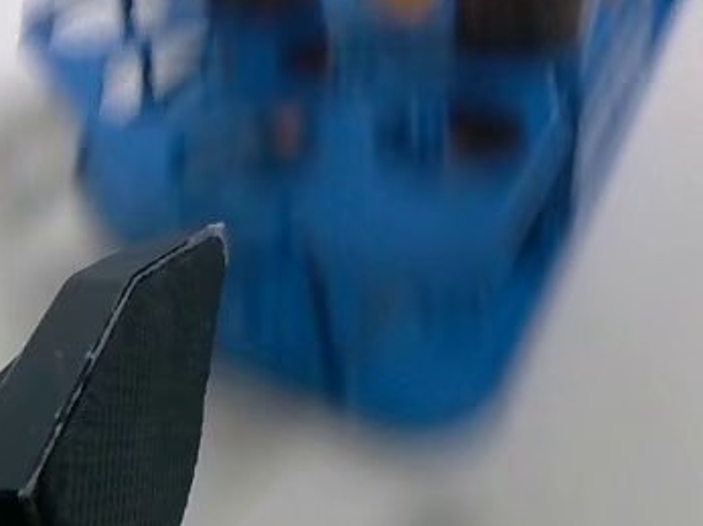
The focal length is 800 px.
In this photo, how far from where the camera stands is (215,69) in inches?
6.95

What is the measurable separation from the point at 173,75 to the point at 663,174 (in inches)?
4.81

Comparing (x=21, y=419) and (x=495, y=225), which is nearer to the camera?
(x=21, y=419)

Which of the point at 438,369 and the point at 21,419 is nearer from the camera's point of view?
the point at 21,419

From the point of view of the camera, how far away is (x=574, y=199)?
0.621 feet

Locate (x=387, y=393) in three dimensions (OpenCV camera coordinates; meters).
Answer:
(0.007, 0.025, 0.156)

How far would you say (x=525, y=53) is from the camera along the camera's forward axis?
16.5 cm

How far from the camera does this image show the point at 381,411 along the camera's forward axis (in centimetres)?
15.6

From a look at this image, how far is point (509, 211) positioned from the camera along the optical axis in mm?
135

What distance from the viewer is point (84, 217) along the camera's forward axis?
0.682ft

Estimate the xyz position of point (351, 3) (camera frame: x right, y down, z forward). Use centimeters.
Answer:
(0.0, -6.4, 19.1)

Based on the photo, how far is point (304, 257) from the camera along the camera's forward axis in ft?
0.465

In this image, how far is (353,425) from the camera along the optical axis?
15.7 cm

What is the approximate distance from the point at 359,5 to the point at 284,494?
0.114 meters

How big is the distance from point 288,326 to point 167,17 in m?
0.089

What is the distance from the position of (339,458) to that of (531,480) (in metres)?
0.035

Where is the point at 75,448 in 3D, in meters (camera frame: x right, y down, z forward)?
(-0.021, 0.014, 0.066)

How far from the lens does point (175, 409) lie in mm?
86

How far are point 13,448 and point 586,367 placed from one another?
0.396ft

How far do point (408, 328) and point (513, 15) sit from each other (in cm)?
6.9
